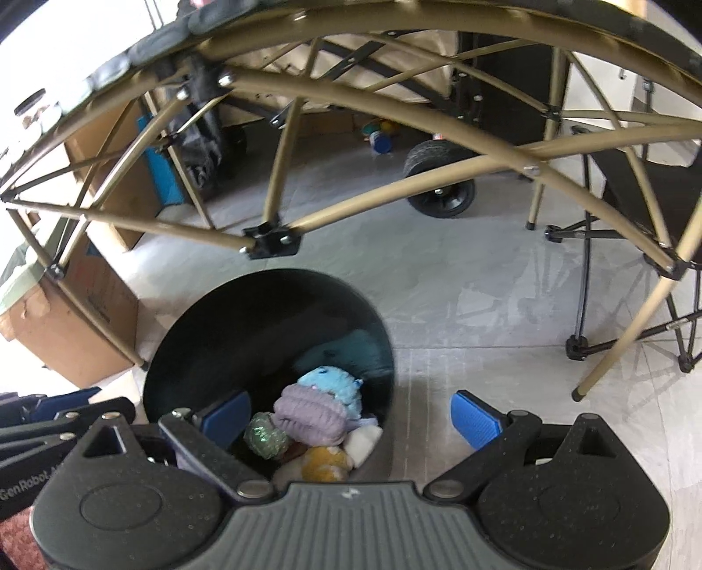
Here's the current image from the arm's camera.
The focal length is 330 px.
> The bin at (246, 316): less than 500 mm from camera? Answer yes or no.
yes
> Tell me how far into the scene the light blue plush at (331, 384) sits, measured from the camera. Report lengths in millimeters.
408 mm
> Which is further off, the point at (553, 270) or the green glittery ball at (266, 436)?
the point at (553, 270)
> How far is the light blue plush at (331, 384) located from the green glittery ball at (266, 436) in millimeters?
112 mm
> Find the depth of the point at (113, 97). Report lengths in millimeters.
142 mm
> Depth estimate for the point at (508, 126), please. Report lengths in millimeters.
587 mm
